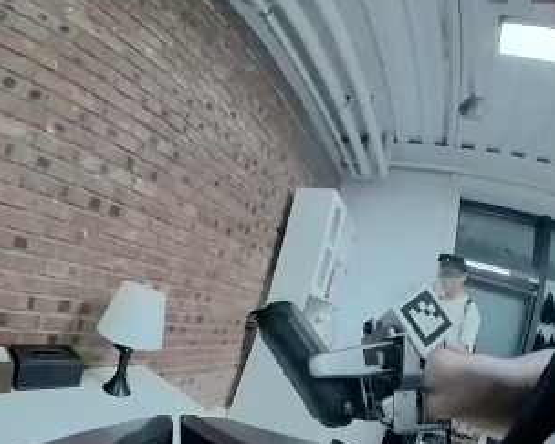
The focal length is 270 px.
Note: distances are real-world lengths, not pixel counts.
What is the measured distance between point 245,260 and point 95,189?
0.987 metres

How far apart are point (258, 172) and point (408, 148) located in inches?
78.68

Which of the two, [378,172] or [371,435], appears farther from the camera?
[378,172]

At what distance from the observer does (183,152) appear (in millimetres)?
1100

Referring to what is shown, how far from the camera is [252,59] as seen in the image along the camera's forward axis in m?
1.532

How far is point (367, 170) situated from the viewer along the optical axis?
2.804m

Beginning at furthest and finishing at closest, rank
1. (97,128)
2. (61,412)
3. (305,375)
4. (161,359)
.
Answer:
(161,359) > (97,128) > (61,412) > (305,375)

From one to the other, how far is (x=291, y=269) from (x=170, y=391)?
1.087 metres

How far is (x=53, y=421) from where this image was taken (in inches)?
15.53

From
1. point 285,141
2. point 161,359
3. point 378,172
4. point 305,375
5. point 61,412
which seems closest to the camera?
point 305,375

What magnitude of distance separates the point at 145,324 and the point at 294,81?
188.0cm

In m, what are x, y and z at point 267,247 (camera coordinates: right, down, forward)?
(-0.061, 0.162, 1.810)

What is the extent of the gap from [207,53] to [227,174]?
57.5 cm

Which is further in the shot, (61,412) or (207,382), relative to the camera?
(207,382)

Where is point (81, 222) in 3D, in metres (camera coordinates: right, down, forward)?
(-0.596, -0.022, 0.712)

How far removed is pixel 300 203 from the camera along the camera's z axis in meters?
1.916

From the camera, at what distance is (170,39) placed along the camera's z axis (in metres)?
1.002

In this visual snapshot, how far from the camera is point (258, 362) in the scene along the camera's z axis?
1.632m

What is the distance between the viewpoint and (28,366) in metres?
0.445

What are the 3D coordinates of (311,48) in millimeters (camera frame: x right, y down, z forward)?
(239, -971, 1555)

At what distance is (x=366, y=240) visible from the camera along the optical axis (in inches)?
109.31

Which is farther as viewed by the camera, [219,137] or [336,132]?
[336,132]

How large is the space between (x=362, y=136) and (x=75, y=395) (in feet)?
8.885
